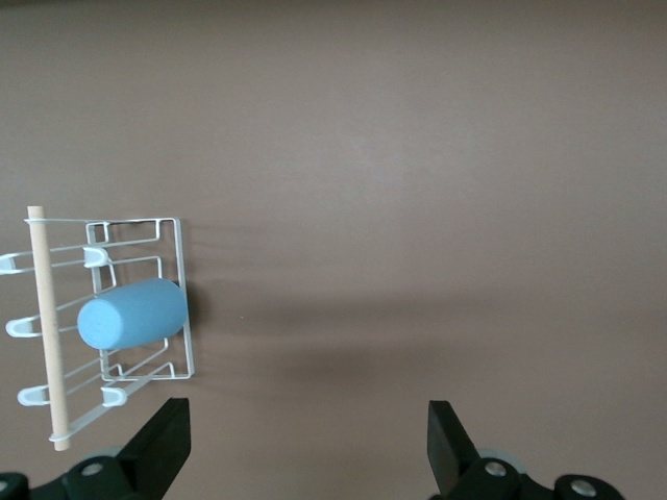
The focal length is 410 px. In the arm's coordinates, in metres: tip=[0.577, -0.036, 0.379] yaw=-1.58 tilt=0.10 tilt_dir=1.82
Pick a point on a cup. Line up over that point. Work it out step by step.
Cup: pixel (130, 316)
Where the gripper would land: (356, 267)
Offset right in the picture ≈ -0.234 m
Offset up in the picture ≈ -0.029 m
Picture right, in the arm's axes = (cos(yaw), sin(yaw)) = (cos(-1.58), sin(-1.58)) = (-0.009, -1.000)
Picture up, in the arm's axes = (-sin(yaw), cos(yaw)) = (1.000, -0.009)
Move = offset right · picture right + offset up · picture up = -0.234 · (-0.009, -1.000) + (-0.029) · (1.000, -0.009) = (-0.027, 0.234) m
Goal = tip + move = (0.577, -0.036) + (-0.027, 0.234) = (0.550, 0.198) m
Distance to move = √((-0.027)² + 0.234²) = 0.236 m
Lined up before moving (within 0.02 m)? 0.236 ≥ 0.02, so no
